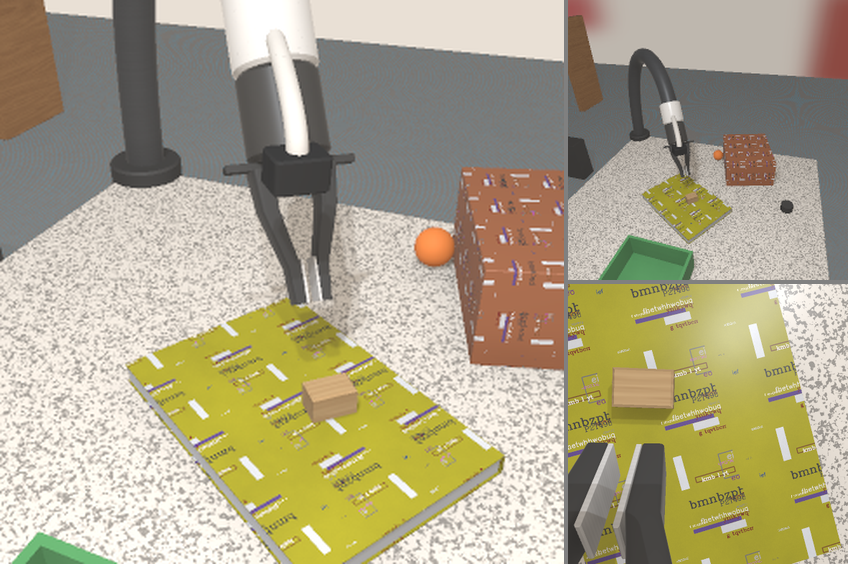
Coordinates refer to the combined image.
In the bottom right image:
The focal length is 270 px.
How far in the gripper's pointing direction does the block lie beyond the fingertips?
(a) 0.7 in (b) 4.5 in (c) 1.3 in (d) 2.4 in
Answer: d
